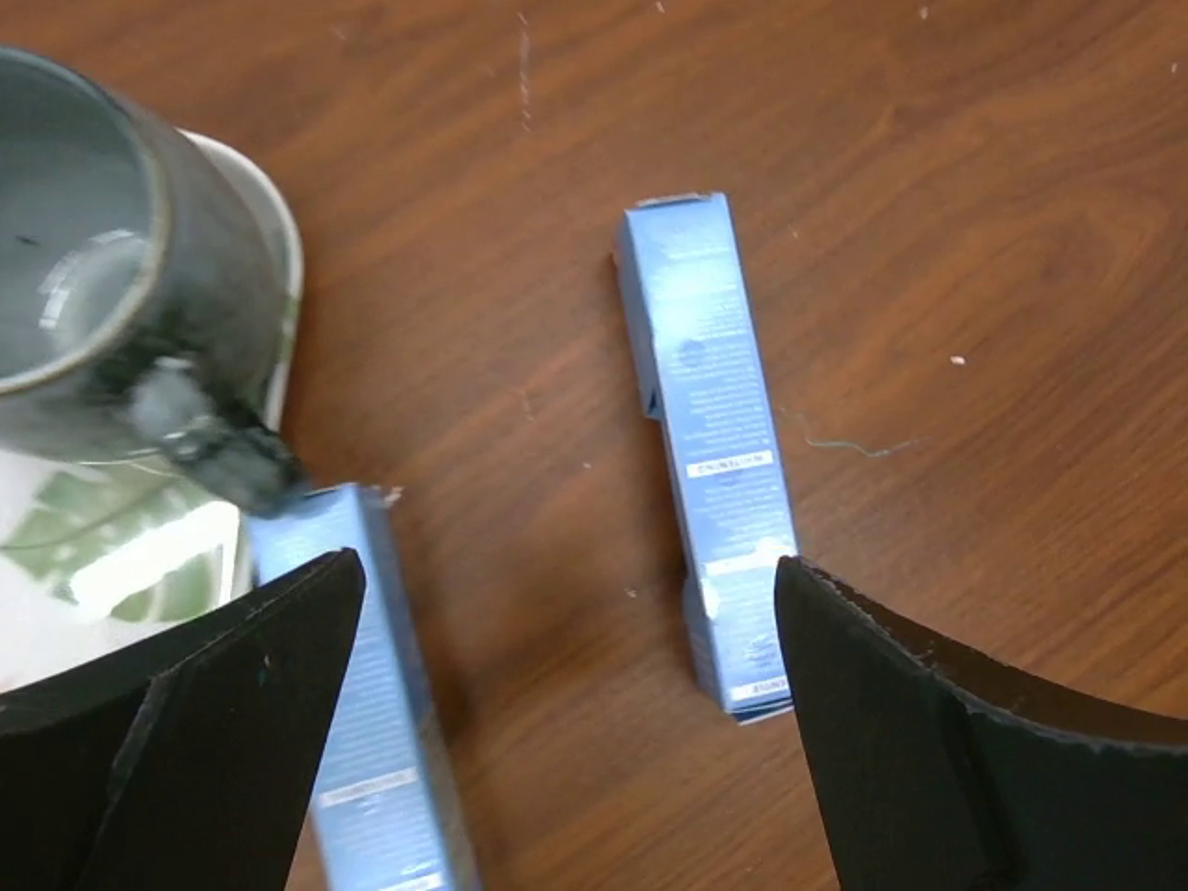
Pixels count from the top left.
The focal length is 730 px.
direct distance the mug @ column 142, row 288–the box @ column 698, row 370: 5.8 inches
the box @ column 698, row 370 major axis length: 6.3 inches
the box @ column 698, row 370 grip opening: 1.3 inches
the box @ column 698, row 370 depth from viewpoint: 8.8 inches
